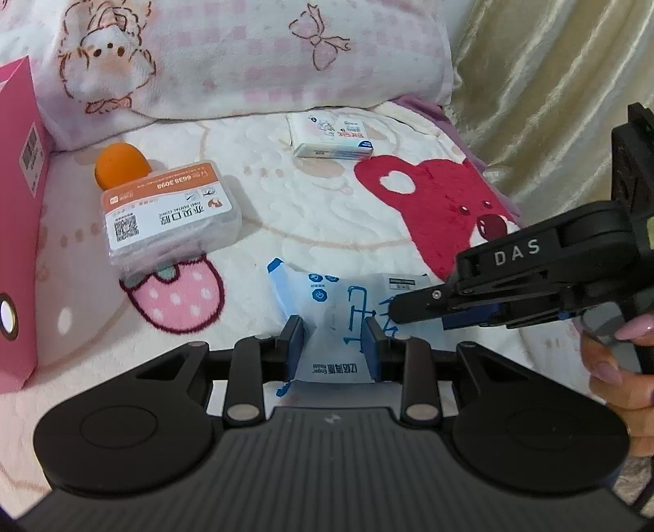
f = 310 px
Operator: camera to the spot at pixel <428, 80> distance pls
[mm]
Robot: Its depth is about 360 mm.
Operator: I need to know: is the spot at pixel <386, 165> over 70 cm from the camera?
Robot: no
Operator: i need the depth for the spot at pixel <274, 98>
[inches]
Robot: I'd say 11.1 in.
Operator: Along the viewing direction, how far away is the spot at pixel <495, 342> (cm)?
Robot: It's roughly 21.6 cm from the lens.
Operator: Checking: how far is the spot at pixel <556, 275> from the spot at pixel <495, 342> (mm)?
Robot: They're about 139 mm apart.
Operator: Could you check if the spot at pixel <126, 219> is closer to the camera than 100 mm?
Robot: no
